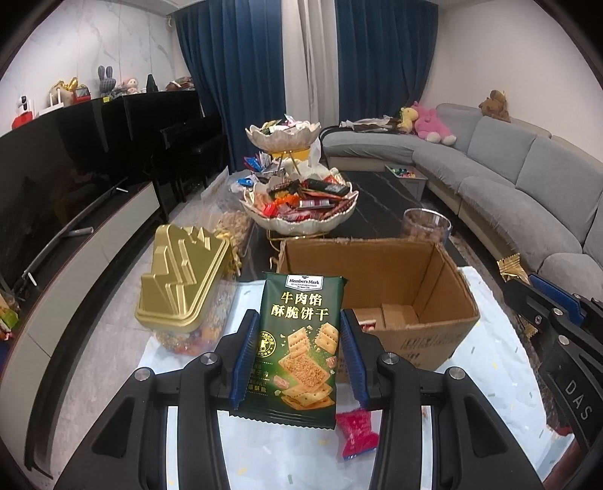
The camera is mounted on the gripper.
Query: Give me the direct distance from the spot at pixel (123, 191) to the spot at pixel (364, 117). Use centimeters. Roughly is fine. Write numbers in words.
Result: Two hundred forty-eight centimetres
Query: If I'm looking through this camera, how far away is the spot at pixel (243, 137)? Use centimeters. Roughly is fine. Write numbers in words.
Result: Two hundred twenty-nine centimetres
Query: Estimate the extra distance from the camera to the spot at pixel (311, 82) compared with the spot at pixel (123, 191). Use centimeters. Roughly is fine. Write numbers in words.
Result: Seventy-one centimetres
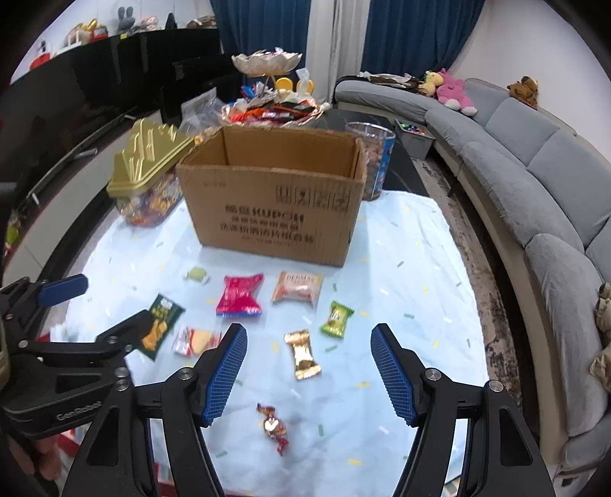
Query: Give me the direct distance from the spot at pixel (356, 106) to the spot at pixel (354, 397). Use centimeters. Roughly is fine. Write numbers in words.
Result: One hundred ninety-six centimetres
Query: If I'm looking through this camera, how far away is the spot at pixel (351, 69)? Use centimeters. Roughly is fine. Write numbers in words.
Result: One hundred eighty-six centimetres
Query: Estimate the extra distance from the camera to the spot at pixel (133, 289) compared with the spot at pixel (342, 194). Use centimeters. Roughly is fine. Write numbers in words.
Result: Five centimetres
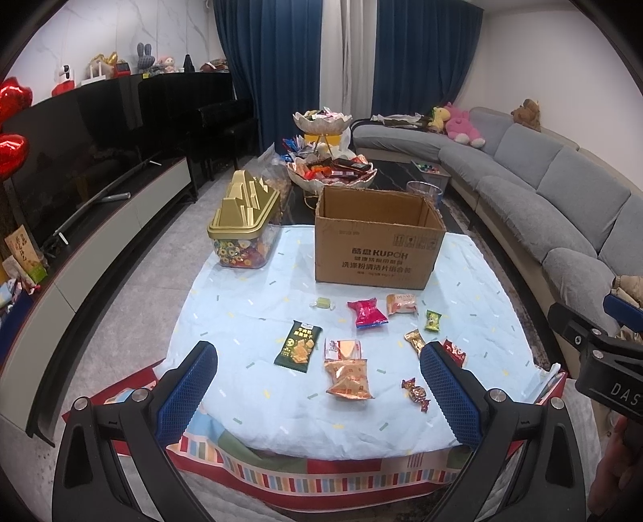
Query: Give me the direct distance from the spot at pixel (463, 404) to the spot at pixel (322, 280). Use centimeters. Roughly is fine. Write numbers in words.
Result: Forty-four centimetres
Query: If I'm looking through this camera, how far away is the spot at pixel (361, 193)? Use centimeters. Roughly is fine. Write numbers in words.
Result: Fifty-one centimetres
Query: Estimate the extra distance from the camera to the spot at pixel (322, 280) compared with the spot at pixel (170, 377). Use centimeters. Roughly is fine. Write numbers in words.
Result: Forty-three centimetres
